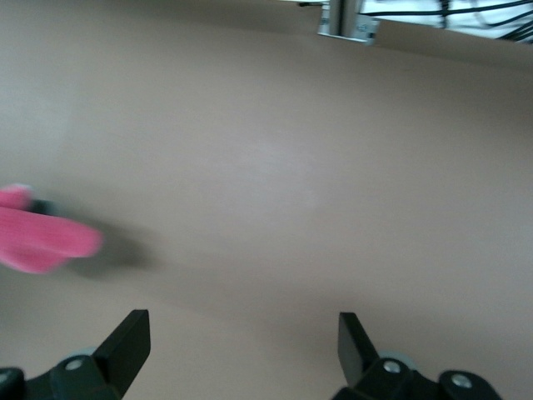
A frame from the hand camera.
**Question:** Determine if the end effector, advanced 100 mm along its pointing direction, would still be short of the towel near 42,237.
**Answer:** Yes

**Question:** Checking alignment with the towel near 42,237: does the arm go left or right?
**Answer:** For the towel near 42,237, it's left.

